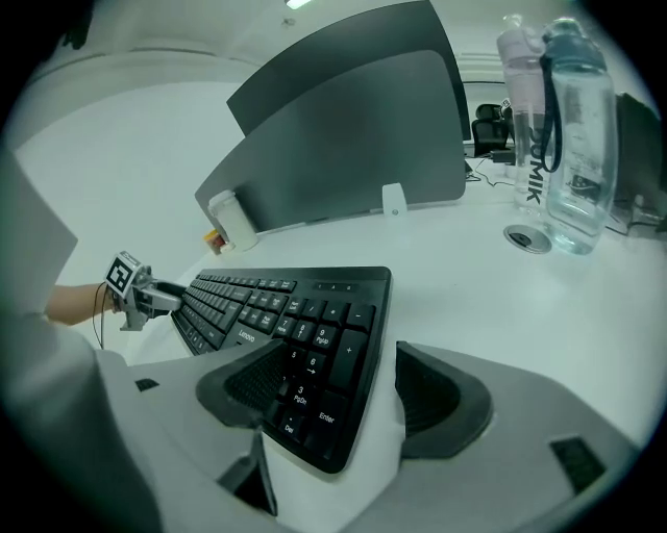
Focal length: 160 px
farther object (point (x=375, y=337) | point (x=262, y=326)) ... point (x=262, y=326)
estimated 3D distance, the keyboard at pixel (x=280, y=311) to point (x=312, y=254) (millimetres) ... 151
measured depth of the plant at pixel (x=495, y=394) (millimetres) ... not in view
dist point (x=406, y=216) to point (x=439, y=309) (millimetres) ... 190
